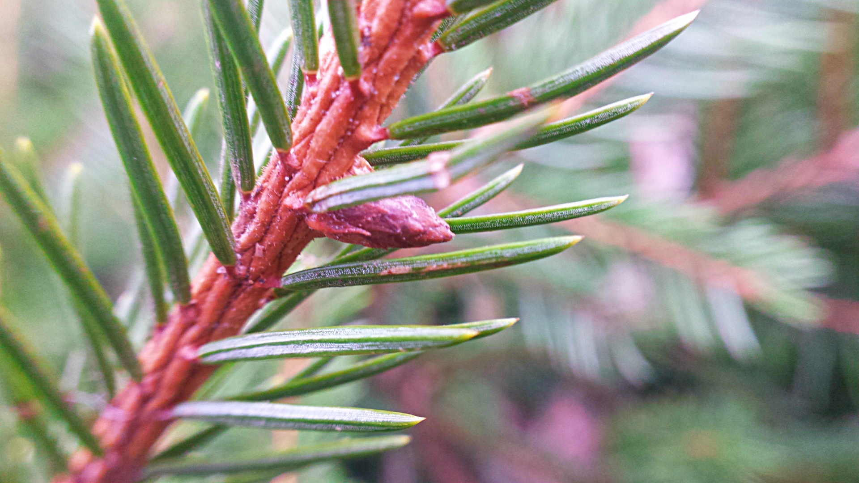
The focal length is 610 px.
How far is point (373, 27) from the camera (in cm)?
3.2
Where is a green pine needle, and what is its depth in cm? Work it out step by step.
Location: (546, 87)
Edge pixels: (393, 138), (695, 14)
Span in pixels = sqrt((695 - 393)^2 + (138 - 14)^2) = 326 px
Real span: about 1.6 cm
Depth = focal length * real span / span in pixels = 610 * 1.6 / 326 = 3.0 cm
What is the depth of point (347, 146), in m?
0.034
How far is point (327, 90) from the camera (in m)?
0.034
